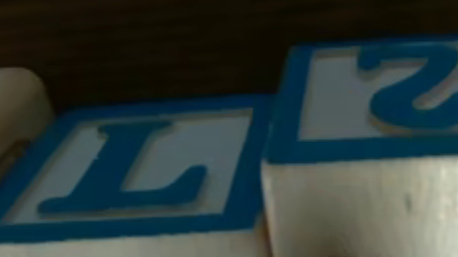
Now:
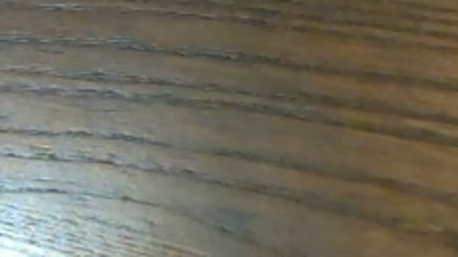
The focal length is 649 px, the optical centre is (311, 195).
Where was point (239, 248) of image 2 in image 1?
out of view
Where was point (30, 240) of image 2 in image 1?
out of view
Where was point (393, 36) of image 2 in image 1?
out of view
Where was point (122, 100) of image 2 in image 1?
out of view
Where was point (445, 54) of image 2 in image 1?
out of view
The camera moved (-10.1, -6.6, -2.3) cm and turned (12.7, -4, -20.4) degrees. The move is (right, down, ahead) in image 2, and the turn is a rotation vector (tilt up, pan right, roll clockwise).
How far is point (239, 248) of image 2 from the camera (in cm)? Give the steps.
Match in image 1: out of view, so can't triangulate
Depth ≈ 11.9 cm
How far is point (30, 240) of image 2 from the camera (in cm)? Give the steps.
Match in image 1: out of view, so can't triangulate
Depth ≈ 13.1 cm
